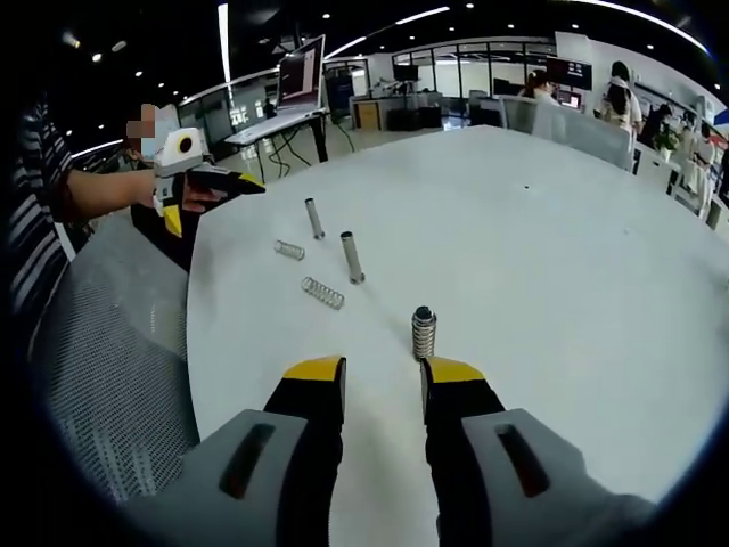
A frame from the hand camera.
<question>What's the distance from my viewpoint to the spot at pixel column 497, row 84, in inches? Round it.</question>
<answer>About 136in.</answer>
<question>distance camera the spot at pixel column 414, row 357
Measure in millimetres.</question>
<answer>182mm, roughly.</answer>
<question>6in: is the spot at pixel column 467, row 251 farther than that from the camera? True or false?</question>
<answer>true</answer>
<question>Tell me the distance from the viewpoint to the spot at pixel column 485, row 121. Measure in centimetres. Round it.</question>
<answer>The camera is 357cm from the spot at pixel column 485, row 121.</answer>
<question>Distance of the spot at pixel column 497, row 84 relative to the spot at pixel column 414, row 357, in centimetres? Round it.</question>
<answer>Just about 552cm.</answer>
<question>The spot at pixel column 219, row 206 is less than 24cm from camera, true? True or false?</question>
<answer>false</answer>
